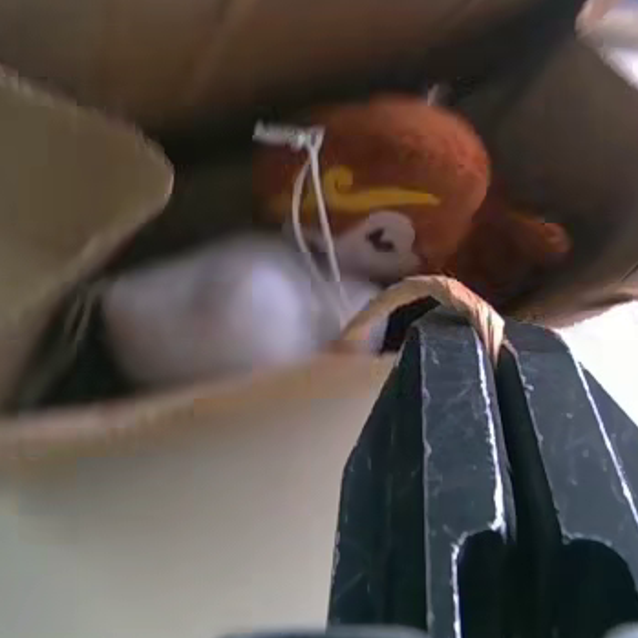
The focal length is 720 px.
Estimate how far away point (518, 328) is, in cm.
8.5
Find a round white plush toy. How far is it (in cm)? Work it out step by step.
Pixel: (238, 306)
Edges: (106, 331), (332, 286)
Size in pixels = √((332 - 106)² + (331 - 286)²) = 230 px
Physical size ≈ 6.9 cm
Distance from the camera = focal length · physical size / size in pixels = 720 · 6.9 / 230 = 21.6 cm
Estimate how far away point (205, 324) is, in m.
0.210
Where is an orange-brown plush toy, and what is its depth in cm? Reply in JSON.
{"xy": [414, 207], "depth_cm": 23.1}
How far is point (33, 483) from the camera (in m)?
0.216
